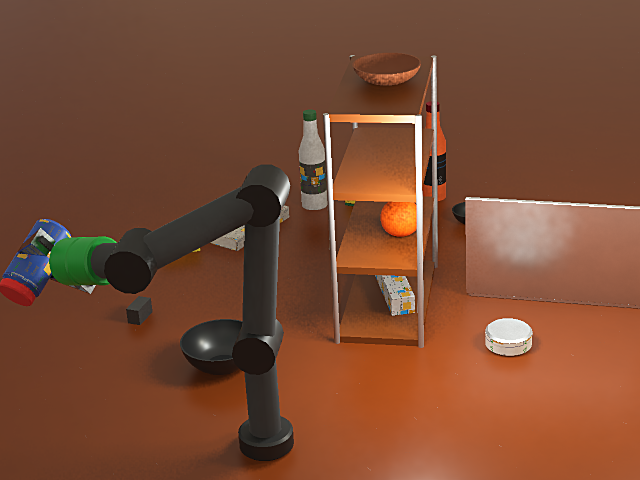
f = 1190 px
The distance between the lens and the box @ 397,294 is 2.3 metres.
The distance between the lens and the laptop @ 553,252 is 2.3 metres.
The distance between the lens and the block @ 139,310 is 2.3 metres.
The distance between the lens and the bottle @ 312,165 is 2.7 metres.
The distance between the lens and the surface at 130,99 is 3.5 metres.
